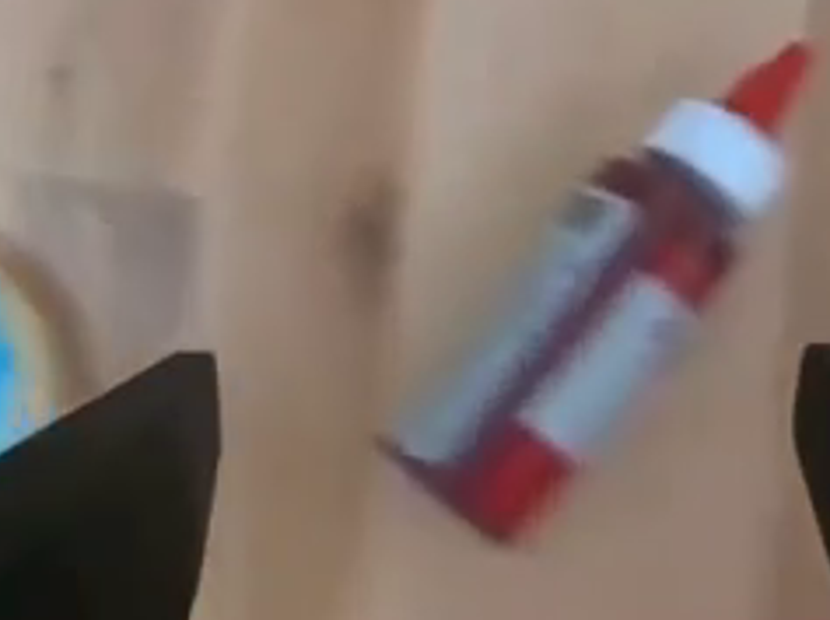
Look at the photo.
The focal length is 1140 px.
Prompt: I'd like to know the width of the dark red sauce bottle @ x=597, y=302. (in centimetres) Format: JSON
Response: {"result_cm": 3.4}

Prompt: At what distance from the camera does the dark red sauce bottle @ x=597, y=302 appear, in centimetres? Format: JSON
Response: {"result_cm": 21.7}

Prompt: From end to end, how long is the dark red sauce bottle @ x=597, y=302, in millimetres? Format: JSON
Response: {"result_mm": 121}

